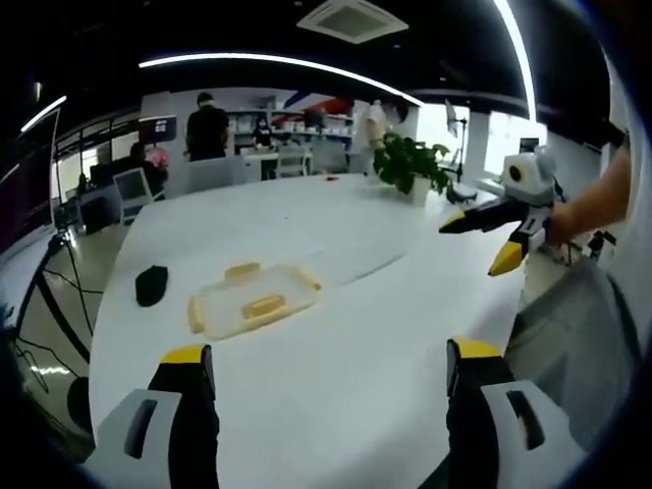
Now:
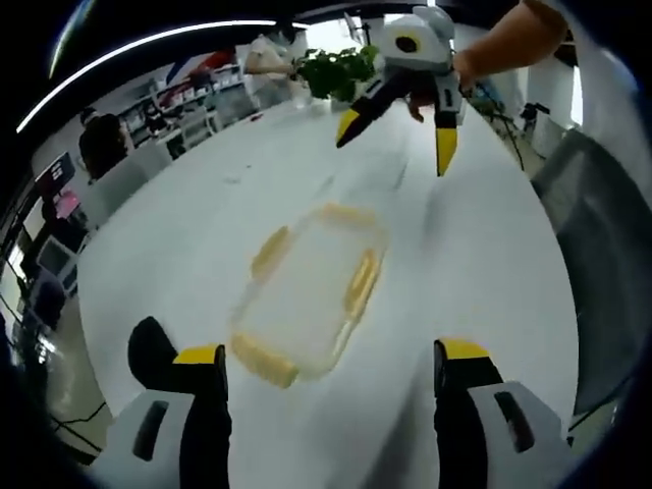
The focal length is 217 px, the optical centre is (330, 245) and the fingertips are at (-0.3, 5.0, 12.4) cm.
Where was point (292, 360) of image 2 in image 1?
[206, 324]
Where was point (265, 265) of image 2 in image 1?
[236, 277]
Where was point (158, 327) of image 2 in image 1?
[165, 274]
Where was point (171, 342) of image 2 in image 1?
[166, 283]
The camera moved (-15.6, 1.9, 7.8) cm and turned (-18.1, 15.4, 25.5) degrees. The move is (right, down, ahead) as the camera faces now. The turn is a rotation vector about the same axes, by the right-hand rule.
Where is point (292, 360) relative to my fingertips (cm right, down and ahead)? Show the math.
Same point in image 1: (206, 324)
Lens distortion: too large to triangulate
Estimated depth ≈ 15.6 cm
Right of the camera ≈ -3.1 cm
Down from the camera ≈ 9.3 cm
From the fingertips = (right, down, depth) - fingertips = (-3.1, 9.3, 15.6) - (-0.3, 5.0, 12.4) = (-2.8, 4.3, 3.2) cm
Between the fingers? no
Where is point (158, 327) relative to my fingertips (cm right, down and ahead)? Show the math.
Same point in image 1: (165, 274)
Lens distortion: too large to triangulate
Estimated depth ≈ 17.1 cm
Right of the camera ≈ -19.3 cm
Down from the camera ≈ 9.1 cm
From the fingertips = (right, down, depth) - fingertips = (-19.3, 9.1, 17.1) - (-0.3, 5.0, 12.4) = (-19.0, 4.1, 4.7) cm
Between the fingers? no
